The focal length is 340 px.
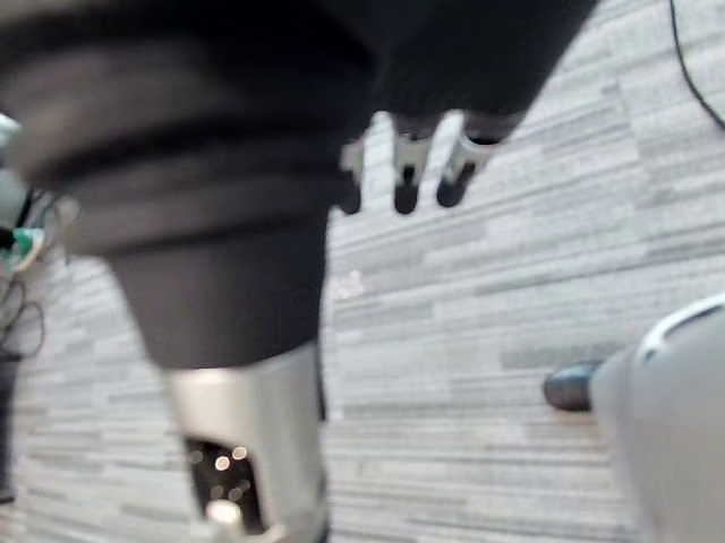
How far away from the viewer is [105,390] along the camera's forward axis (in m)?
1.202

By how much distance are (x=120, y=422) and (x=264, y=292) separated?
1.394 m

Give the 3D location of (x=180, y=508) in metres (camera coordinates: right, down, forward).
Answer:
(-0.466, 0.608, 0.920)

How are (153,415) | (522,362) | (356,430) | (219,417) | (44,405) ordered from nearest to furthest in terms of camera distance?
1. (219,417)
2. (522,362)
3. (356,430)
4. (153,415)
5. (44,405)

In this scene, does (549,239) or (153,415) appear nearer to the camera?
(549,239)

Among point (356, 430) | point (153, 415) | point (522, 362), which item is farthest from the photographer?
point (153, 415)

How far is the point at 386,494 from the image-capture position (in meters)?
0.656

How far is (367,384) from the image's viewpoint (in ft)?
2.324

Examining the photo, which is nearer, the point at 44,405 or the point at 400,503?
the point at 400,503

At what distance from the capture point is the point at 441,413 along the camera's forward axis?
62.8 cm

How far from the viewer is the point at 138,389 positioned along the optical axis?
110.4cm

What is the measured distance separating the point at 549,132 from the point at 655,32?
0.223 metres

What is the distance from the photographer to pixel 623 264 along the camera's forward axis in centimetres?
52.6

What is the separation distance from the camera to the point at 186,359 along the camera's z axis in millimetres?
50

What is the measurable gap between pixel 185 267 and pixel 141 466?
129.7 centimetres

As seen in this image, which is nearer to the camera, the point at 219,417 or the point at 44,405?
the point at 219,417

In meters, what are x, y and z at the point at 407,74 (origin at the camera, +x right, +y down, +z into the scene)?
(0.010, -0.039, 0.064)

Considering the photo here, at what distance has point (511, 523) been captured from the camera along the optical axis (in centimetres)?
55.1

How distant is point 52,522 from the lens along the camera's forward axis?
124.8 centimetres

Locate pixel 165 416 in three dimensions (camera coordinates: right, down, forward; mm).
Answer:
(-555, 394, 1013)

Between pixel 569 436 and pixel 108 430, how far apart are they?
1350 millimetres

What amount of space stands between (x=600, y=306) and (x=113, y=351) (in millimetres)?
1432

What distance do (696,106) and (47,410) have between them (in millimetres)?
2147
